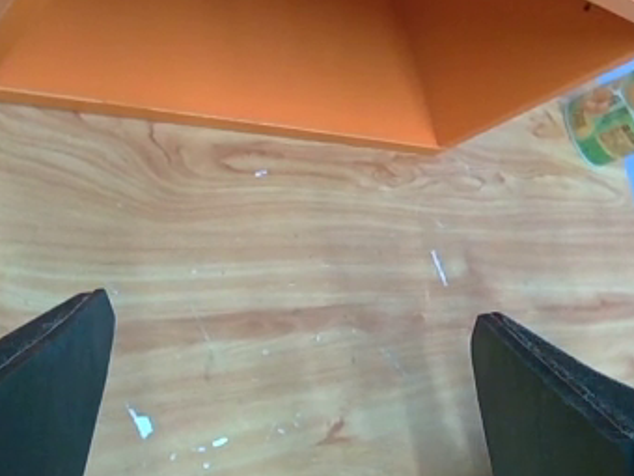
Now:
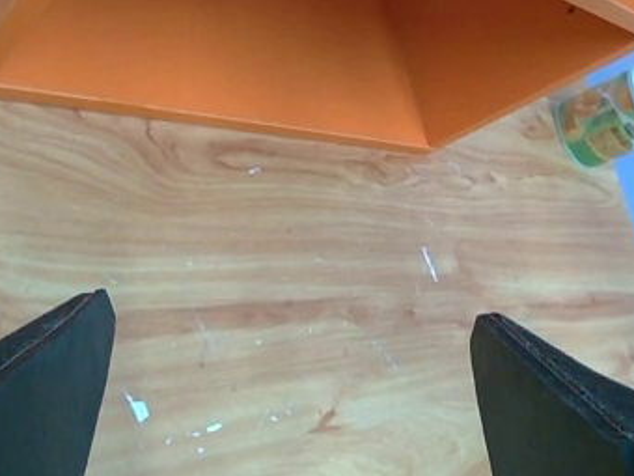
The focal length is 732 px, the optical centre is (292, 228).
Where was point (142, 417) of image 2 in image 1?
[146, 432]
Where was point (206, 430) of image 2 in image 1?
[211, 444]
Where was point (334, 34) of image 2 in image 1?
[342, 31]
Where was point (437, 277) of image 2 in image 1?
[446, 281]
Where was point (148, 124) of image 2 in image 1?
[151, 126]
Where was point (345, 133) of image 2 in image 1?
[354, 134]
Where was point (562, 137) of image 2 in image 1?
[571, 135]
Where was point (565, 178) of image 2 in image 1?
[575, 177]
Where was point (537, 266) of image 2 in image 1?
[547, 267]
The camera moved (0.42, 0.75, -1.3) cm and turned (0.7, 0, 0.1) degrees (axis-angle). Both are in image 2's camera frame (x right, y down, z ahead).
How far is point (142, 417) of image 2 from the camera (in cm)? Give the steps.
In image 1: (146, 432)
Lens distortion: small
Corrected for the turn = (146, 432) rotated by (-0.7, 0, -0.1) degrees = (146, 442)
Parallax in y = 442 - 417 = 25 px
Pixels from centre = 442 - 228 = 214 px
Depth = (focal length * move down - pixels from centre * move ahead) / parallax = (732 * 0.75 - 214 * (-1.3)) / 25 = (549 - (-278.2)) / 25 = 827.2 / 25 = 33.1 cm
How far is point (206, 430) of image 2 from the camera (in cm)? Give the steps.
In image 1: (211, 444)
Lens distortion: small
Corrected for the turn = (211, 444) rotated by (-0.7, 0, -0.1) degrees = (211, 454)
Parallax in y = 454 - 430 = 24 px
Pixels from centre = 454 - 228 = 226 px
Depth = (focal length * move down - pixels from centre * move ahead) / parallax = (732 * 0.75 - 226 * (-1.3)) / 24 = (549 - (-293.8)) / 24 = 842.8 / 24 = 35.1 cm
